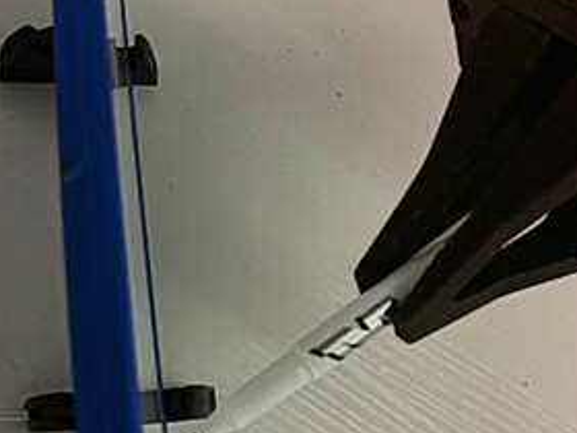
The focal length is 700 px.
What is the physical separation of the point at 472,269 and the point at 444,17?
316 millimetres

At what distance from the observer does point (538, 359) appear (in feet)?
1.199

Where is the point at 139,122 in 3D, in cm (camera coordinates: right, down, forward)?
(-6.9, -4.4, 31.8)

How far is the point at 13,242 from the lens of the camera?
0.272m

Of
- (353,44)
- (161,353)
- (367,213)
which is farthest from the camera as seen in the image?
(353,44)

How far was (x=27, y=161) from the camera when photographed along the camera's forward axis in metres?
0.288

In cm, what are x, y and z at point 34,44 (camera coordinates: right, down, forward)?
(-11.3, -7.9, 29.6)

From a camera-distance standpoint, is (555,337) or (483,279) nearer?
(483,279)

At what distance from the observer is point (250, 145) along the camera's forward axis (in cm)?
33.8

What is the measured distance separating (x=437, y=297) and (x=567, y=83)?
0.066m

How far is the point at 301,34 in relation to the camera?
0.381 m

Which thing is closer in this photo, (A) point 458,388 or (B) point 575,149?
(B) point 575,149

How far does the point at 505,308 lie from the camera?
36.8 cm

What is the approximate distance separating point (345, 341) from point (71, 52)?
4.40 inches

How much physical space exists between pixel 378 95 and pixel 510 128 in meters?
0.218

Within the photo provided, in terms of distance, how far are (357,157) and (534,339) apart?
0.140 metres

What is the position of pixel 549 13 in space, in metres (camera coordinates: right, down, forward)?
(0.068, -0.051, 0.168)

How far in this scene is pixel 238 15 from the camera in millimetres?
368

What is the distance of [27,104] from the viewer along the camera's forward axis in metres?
0.298

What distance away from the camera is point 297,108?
35.9cm

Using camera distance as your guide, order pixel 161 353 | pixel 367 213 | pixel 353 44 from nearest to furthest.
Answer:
pixel 161 353
pixel 367 213
pixel 353 44

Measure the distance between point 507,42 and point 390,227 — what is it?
0.057 meters

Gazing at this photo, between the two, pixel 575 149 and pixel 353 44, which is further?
pixel 353 44
